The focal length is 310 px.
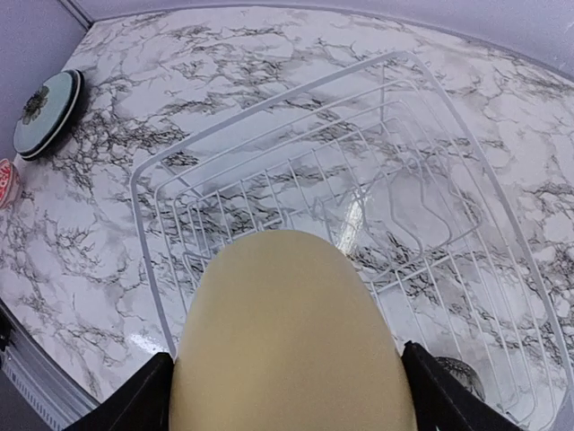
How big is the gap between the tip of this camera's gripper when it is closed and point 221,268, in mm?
41

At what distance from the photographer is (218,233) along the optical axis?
37.1 cm

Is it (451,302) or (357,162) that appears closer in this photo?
(451,302)

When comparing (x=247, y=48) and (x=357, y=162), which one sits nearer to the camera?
(x=357, y=162)

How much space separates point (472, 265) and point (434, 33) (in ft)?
1.136

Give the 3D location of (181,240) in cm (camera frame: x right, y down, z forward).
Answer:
(-12.4, 3.4, 37.6)

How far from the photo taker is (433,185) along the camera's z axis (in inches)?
12.87

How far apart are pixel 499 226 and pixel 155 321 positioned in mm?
435

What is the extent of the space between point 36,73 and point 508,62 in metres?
1.031

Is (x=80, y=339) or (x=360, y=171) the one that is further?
(x=80, y=339)

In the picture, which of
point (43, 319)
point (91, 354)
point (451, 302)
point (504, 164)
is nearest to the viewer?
point (451, 302)

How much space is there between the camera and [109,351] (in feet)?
1.186

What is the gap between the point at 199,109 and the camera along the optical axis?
431 mm

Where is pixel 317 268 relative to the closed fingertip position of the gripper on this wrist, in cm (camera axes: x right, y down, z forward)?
(1.1, -3.4, 0.3)

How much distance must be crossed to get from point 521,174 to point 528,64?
0.675 ft

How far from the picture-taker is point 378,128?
14.17 inches

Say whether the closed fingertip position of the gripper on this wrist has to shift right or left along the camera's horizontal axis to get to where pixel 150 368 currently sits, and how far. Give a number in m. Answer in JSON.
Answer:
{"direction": "left", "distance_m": 0.041}

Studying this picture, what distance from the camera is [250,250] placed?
0.111 meters

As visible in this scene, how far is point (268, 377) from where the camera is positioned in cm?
6.2

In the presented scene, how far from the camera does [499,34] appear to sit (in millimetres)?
344

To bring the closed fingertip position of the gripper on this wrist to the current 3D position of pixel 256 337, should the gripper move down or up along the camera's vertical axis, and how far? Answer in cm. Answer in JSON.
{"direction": "up", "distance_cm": 2.1}

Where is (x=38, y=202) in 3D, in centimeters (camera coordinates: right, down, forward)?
(-47.3, -2.1, 47.8)

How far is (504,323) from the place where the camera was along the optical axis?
0.267 meters

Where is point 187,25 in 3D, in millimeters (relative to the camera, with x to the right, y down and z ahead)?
(-177, -360, 503)

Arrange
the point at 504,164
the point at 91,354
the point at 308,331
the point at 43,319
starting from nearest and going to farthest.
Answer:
the point at 308,331 < the point at 504,164 < the point at 91,354 < the point at 43,319

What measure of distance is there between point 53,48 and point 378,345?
0.963 metres

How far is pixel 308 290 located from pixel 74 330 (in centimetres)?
46.9
